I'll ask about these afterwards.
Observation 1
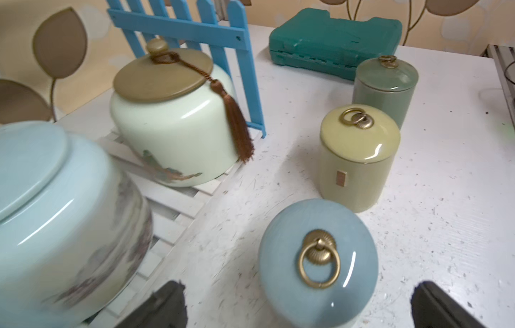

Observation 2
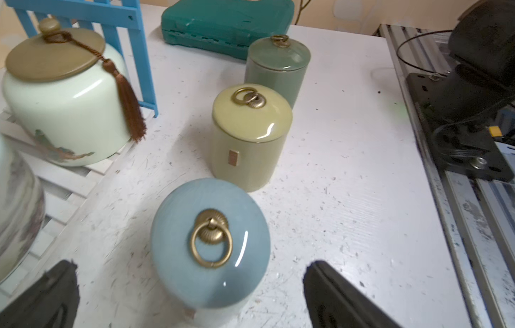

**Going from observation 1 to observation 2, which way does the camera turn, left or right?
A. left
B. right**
B.

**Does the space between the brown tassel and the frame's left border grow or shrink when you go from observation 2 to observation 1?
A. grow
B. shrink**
A.

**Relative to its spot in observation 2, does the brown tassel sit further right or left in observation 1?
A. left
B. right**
B.

